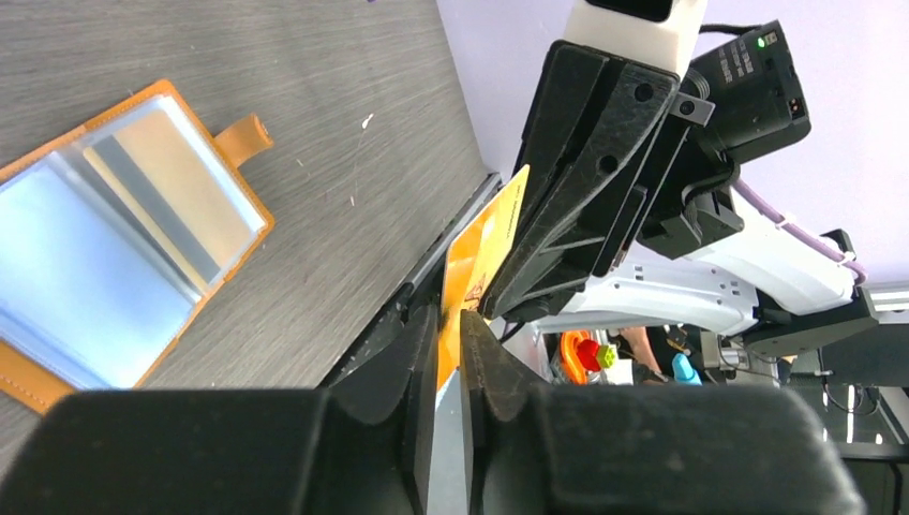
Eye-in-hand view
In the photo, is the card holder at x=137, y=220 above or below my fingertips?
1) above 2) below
1

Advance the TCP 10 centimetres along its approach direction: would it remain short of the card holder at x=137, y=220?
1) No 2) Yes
1

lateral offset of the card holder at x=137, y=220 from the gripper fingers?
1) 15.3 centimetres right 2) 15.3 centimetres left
2

